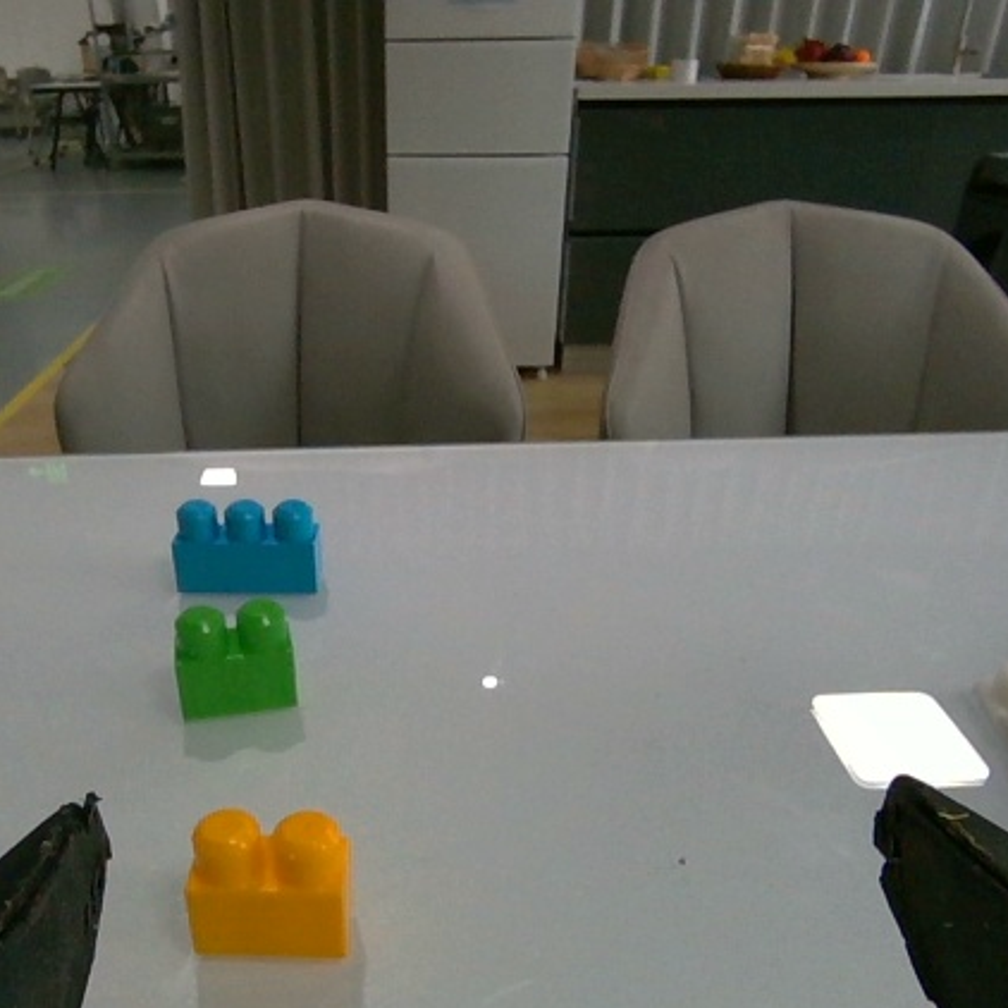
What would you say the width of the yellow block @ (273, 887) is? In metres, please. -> Roughly 0.063 metres
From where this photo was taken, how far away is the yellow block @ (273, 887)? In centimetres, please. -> Roughly 36.8 centimetres
